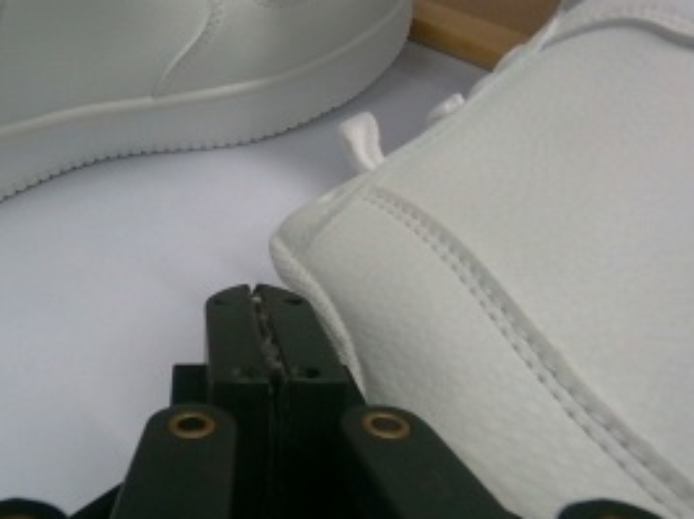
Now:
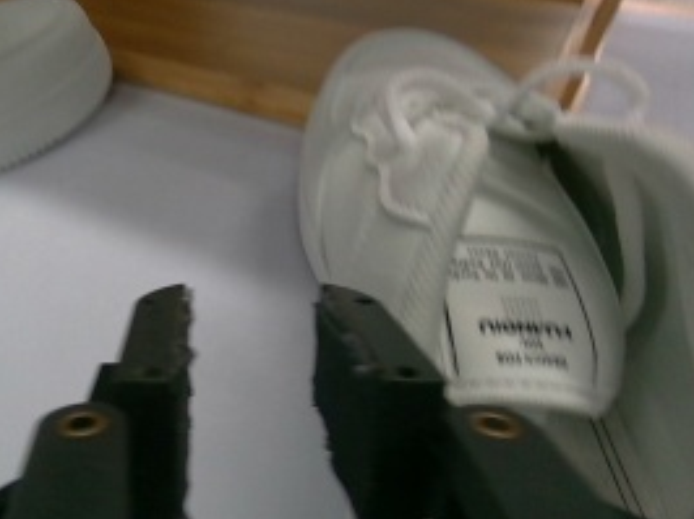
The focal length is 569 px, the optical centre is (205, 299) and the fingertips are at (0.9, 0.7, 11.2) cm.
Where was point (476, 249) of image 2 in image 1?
out of view
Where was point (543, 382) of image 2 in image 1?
out of view
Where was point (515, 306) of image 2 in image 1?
out of view
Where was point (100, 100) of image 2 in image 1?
[391, 61]
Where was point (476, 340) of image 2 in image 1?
out of view
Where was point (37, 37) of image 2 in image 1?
out of view
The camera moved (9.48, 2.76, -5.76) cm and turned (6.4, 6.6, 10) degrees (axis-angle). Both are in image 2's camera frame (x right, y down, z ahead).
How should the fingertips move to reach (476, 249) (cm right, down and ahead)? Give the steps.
Match in image 1: out of view, so can't triangulate
Depth: about 11.0 cm
Right of the camera = (x - centre x) * depth / focal length = (476 - 205) * 11.0 / 569 = 5.2 cm
Down from the camera = (y - centre y) * depth / focal length = (249 - 299) * 11.0 / 569 = -1.0 cm
Offset = (right, down, depth) - fingertips = (5.2, -1.0, 11.0) - (0.9, 0.7, 11.2) = (4.3, -1.7, -0.2) cm
Would the fingertips close on that exact spot? maybe
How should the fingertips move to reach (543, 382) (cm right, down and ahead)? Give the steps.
Match in image 1: out of view, so can't triangulate
Depth: about 9.9 cm
Right of the camera = (x - centre x) * depth / focal length = (543 - 205) * 9.9 / 569 = 5.9 cm
Down from the camera = (y - centre y) * depth / focal length = (382 - 299) * 9.9 / 569 = 1.4 cm
Offset = (right, down, depth) - fingertips = (5.9, 1.4, 9.9) - (0.9, 0.7, 11.2) = (5.0, 0.7, -1.3) cm
Would the fingertips close on that exact spot? no
